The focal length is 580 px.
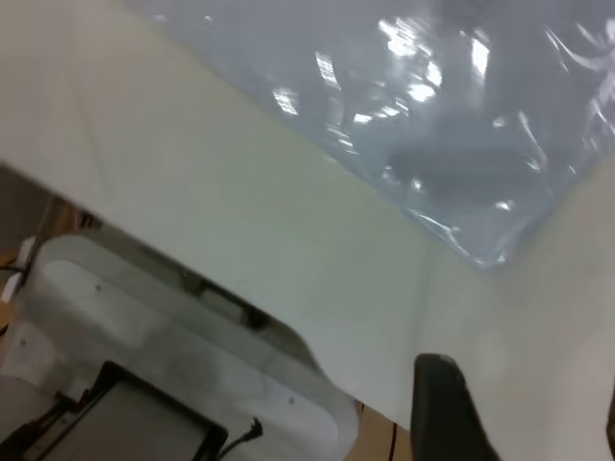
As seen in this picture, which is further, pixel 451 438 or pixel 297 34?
pixel 297 34

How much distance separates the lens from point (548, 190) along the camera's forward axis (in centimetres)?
39.0

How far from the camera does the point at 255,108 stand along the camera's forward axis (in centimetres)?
41.4

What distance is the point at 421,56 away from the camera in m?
0.38

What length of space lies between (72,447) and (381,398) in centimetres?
46.9

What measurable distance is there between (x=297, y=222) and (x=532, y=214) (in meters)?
0.16

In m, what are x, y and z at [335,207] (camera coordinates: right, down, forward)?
(0.024, -0.020, 0.425)

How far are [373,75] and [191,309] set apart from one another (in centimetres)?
51.5

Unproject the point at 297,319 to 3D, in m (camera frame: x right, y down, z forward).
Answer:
(-0.004, 0.066, 0.456)

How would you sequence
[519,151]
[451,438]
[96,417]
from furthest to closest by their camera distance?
[96,417] → [519,151] → [451,438]

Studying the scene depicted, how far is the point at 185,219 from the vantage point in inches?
17.74

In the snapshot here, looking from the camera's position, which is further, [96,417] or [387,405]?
[96,417]

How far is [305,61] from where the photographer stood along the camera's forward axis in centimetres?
39.5

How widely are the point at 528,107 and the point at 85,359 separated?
707 millimetres

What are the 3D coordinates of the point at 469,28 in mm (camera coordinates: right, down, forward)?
(104, -129, 367)

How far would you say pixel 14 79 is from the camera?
444 millimetres

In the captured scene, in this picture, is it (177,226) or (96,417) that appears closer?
(177,226)

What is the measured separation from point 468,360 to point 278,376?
0.41m

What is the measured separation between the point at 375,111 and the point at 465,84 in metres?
0.06

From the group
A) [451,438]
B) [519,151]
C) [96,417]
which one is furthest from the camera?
[96,417]

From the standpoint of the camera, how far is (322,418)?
798mm

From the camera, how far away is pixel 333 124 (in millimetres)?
405

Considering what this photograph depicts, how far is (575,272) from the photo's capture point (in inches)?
15.86
